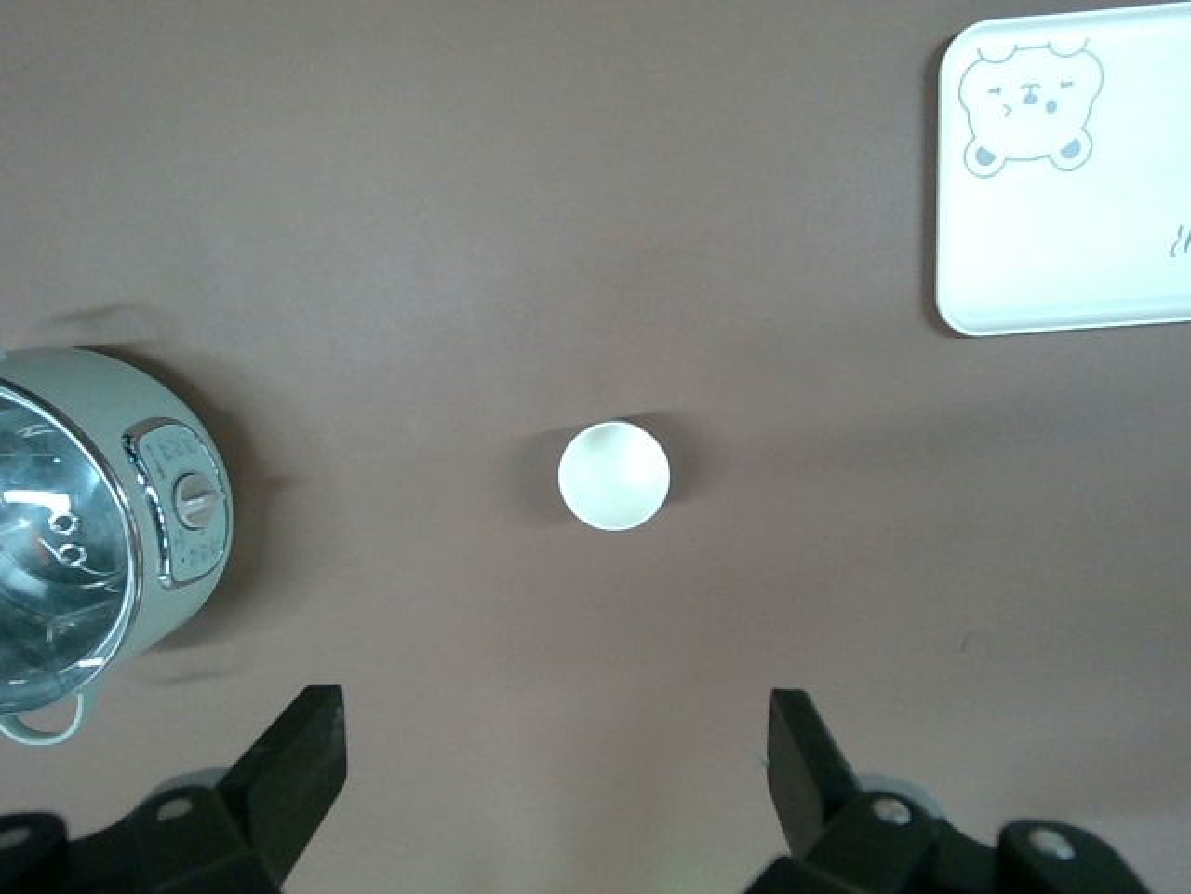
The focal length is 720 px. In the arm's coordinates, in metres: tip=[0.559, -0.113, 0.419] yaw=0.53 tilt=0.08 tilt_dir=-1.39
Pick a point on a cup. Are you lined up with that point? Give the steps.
Cup: at (615, 475)
Going straight down, the gripper lands at: (602, 452)
Error right in the image ≈ 0.010 m
Error up in the image ≈ -0.018 m
Image right, in the arm's axes = (cos(yaw), sin(yaw)) = (cos(0.53), sin(0.53)) = (0.863, 0.506)
Image up, in the arm's axes = (-sin(yaw), cos(yaw)) = (-0.506, 0.863)
Move = error right · image right + error up · image up = 0.010 · (0.863, 0.506) + (-0.018) · (-0.506, 0.863) = (0.018, -0.010) m
Goal = tip + move = (0.559, -0.113) + (0.018, -0.010) = (0.577, -0.123) m
Distance to move = √(0.018² + (-0.010)²) = 0.021 m
Lined up (within 0.02 m)? 0.021 ≥ 0.02, so no
